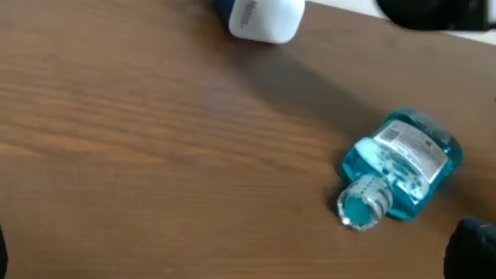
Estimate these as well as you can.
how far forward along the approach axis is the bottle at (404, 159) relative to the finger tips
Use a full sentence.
In the gripper's forward direction, the gap from the tips to the bottle at (404, 159) measures 23.1 cm.
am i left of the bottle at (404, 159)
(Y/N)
Y
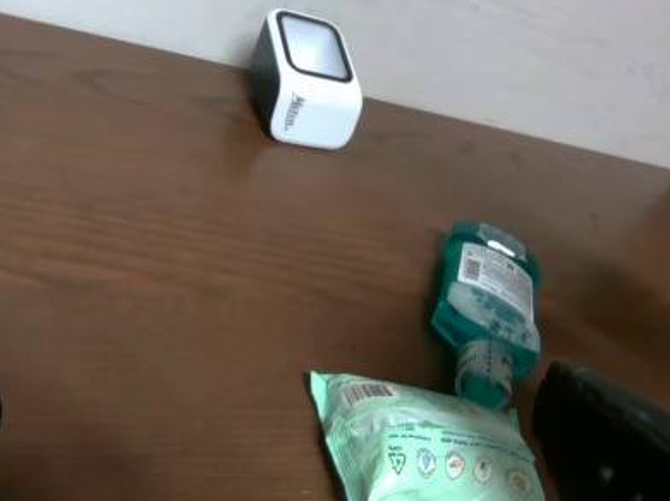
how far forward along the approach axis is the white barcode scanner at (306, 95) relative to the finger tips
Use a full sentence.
In the gripper's forward direction, the gap from the tips to the white barcode scanner at (306, 95) measures 40.7 cm.
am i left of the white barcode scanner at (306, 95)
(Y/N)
Y
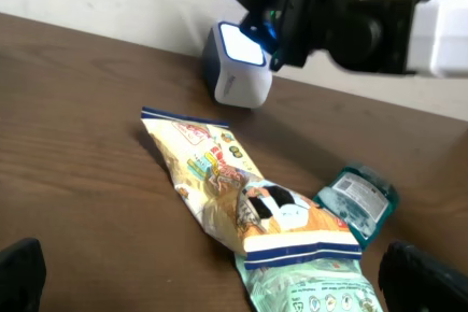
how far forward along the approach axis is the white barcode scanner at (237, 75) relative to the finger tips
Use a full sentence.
In the gripper's forward direction, the gap from the tips to the white barcode scanner at (237, 75) measures 40.7 cm.
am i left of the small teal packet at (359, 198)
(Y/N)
Y
